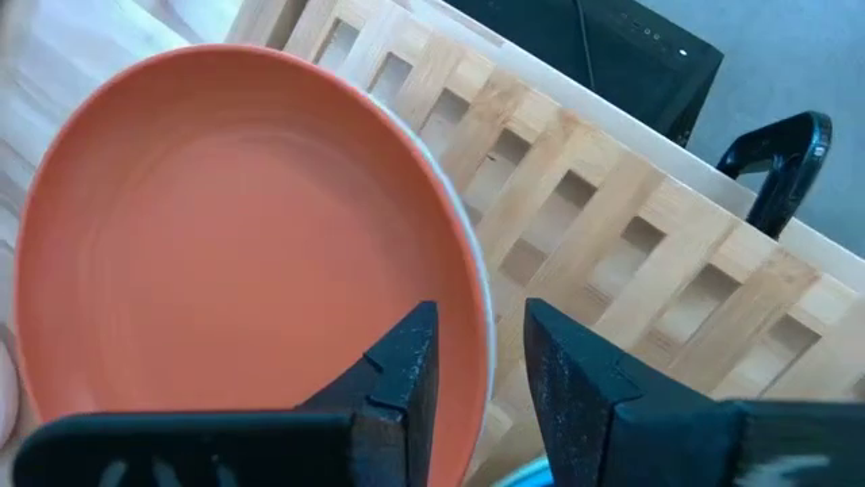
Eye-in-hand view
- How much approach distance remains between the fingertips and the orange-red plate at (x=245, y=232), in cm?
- 6.9 centimetres
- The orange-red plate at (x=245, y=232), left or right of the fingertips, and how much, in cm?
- Left 8.9 centimetres
